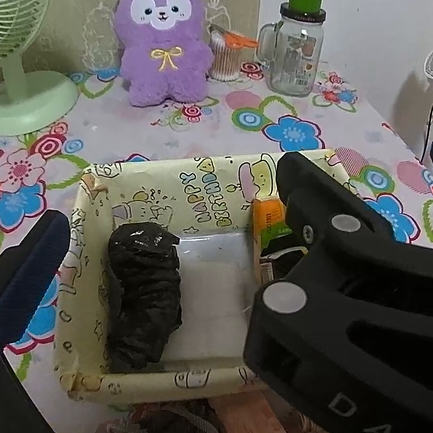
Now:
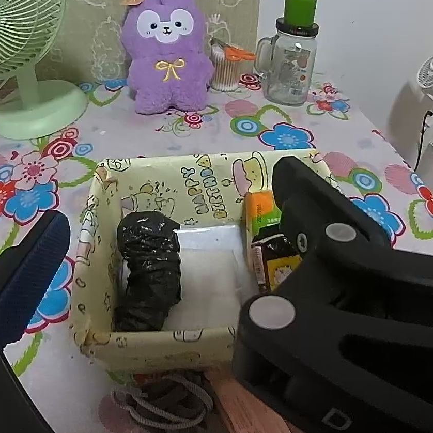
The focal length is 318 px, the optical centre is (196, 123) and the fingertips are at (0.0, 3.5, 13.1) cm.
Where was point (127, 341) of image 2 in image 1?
[121, 388]
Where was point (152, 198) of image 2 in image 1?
[147, 206]
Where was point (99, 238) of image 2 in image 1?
[87, 259]
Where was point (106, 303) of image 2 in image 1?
[97, 331]
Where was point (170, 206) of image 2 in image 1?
[167, 215]
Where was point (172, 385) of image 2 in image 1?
[173, 419]
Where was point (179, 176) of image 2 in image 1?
[178, 183]
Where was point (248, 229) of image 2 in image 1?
[256, 240]
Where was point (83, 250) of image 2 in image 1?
[68, 276]
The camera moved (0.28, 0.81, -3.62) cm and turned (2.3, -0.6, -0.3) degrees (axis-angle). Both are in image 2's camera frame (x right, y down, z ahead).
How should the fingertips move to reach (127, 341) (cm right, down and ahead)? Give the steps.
Same point in image 1: (121, 388)
Lens distortion: too large to triangulate
Depth by eye ≈ 13.4 cm
Right of the camera ≈ -3.5 cm
Down from the camera ≈ 11.3 cm
From the fingertips = (right, down, depth) − fingertips = (-3.5, 11.3, 13.4) − (0.0, 3.5, 13.1) = (-3.5, 7.8, 0.3) cm
Is that point where the fingertips would close? no
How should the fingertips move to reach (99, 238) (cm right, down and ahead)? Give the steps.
Same point in image 1: (87, 259)
Lens distortion: too large to triangulate
Depth by eye ≈ 20.9 cm
Right of the camera ≈ -6.9 cm
Down from the camera ≈ 8.2 cm
From the fingertips = (right, down, depth) − fingertips = (-6.9, 8.2, 20.9) − (0.0, 3.5, 13.1) = (-6.9, 4.7, 7.8) cm
Is that point where the fingertips would close? no
